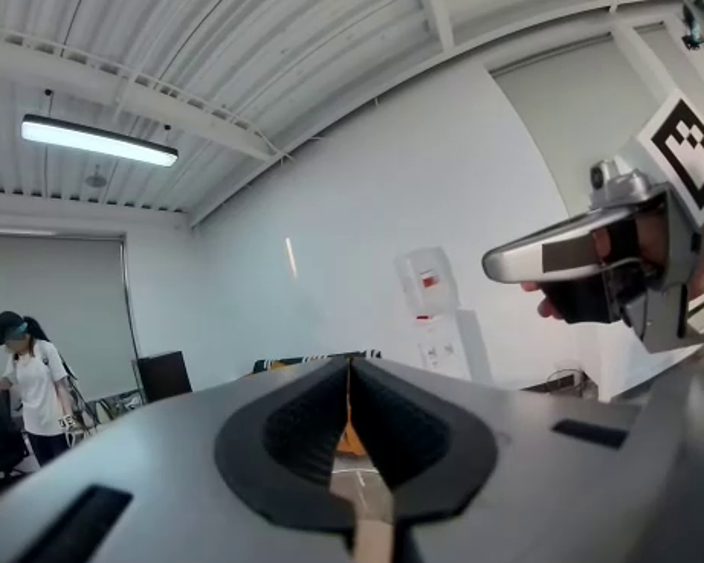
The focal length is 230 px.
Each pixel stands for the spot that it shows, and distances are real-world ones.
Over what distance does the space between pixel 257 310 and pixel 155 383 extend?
4.531 ft

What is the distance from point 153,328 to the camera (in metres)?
2.520

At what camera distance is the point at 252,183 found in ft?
8.492

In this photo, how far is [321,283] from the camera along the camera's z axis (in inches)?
88.02

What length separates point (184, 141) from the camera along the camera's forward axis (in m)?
1.670

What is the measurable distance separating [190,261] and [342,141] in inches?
113.17

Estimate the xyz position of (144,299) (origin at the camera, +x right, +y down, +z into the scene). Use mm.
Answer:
(-2741, 343, 2471)

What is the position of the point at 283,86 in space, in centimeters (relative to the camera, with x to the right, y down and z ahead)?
(-58.6, -162.6, 147.1)

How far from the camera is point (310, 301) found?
91.39 inches

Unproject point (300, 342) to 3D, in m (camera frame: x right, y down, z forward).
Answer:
(-0.551, 0.663, 2.447)

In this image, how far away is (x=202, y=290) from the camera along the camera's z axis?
3.207 meters

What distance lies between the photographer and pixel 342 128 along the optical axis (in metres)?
1.954

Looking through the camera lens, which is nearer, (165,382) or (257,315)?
(165,382)

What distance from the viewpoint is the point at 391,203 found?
1.837 metres

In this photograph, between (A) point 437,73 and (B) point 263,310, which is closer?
(A) point 437,73

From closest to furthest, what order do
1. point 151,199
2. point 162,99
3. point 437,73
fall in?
point 162,99 < point 437,73 < point 151,199

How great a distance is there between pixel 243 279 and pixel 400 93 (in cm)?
275.3

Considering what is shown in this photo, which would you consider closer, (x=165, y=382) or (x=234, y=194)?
(x=165, y=382)

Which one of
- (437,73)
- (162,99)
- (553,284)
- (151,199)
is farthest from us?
(151,199)

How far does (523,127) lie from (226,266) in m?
3.612

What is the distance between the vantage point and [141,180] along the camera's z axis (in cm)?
194.1

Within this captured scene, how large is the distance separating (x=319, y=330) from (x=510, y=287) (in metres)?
1.725

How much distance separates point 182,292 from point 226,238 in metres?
1.070
